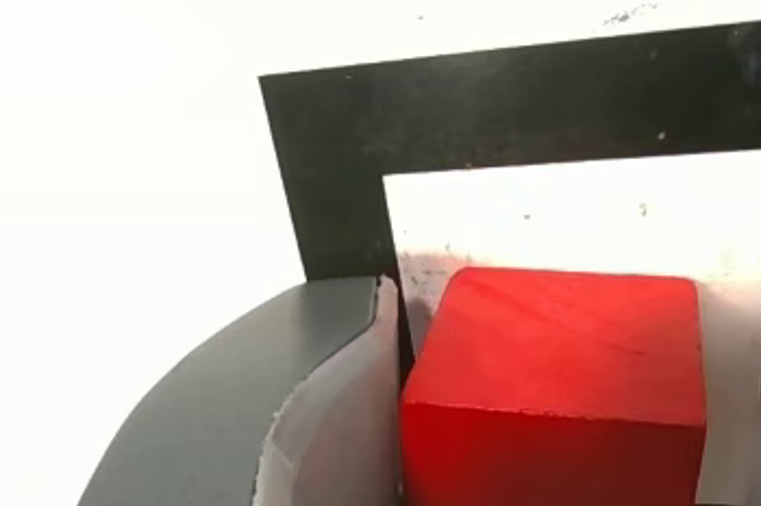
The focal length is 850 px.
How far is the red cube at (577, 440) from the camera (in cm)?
10.9
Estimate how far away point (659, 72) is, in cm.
12.2
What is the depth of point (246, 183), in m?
0.15
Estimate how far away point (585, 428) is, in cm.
10.9
